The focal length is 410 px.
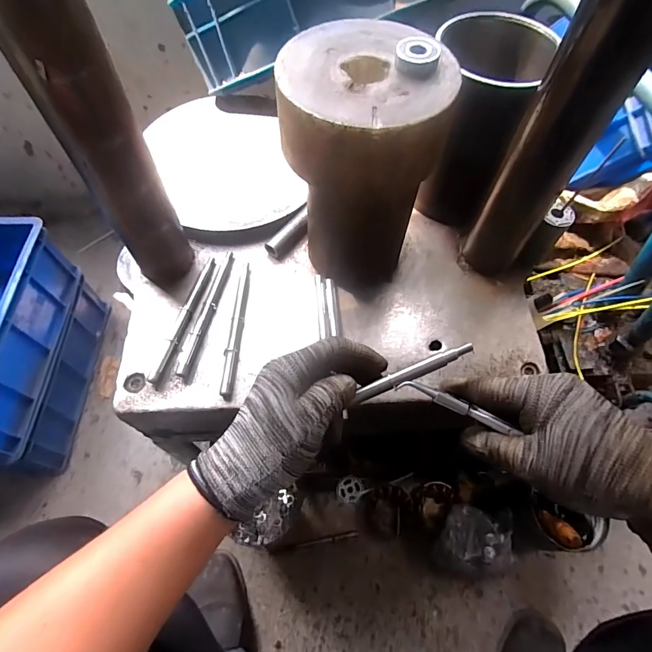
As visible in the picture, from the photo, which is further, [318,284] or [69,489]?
[69,489]

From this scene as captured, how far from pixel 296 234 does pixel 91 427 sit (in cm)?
63.4

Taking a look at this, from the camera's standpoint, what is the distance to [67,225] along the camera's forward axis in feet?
3.543

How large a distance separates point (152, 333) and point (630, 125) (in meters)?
0.687

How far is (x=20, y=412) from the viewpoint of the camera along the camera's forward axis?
676 millimetres

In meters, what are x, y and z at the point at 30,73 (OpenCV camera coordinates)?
(-0.198, -0.169, 0.274)

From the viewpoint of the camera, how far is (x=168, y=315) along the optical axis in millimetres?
465

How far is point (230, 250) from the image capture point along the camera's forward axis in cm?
50.3

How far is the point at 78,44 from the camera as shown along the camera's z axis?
0.904 feet

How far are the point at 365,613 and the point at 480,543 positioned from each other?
230mm

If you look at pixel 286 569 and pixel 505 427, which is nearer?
pixel 505 427

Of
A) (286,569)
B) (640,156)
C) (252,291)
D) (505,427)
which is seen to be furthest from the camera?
(286,569)

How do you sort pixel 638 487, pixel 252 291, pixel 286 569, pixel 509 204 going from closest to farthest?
pixel 638 487, pixel 509 204, pixel 252 291, pixel 286 569

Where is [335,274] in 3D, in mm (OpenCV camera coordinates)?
(11, -60, 476)

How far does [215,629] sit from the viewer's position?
63.1cm

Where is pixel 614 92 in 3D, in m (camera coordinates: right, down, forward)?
(0.215, -0.174, 0.305)

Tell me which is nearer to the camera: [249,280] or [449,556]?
[249,280]

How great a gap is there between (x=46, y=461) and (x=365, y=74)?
812 mm

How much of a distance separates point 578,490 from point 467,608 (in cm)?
59.4

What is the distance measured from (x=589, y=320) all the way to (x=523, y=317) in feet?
0.540

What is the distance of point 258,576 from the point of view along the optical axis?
721 millimetres

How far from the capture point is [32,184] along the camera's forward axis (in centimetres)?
105.7

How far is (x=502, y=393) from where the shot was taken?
0.300 meters
